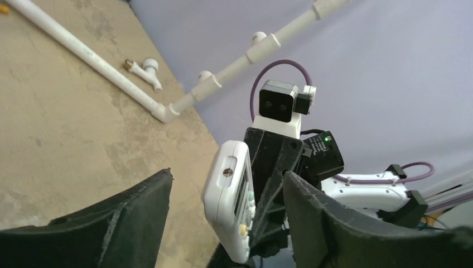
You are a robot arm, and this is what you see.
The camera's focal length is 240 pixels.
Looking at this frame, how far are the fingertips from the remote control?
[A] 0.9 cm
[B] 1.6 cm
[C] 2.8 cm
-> [C] 2.8 cm
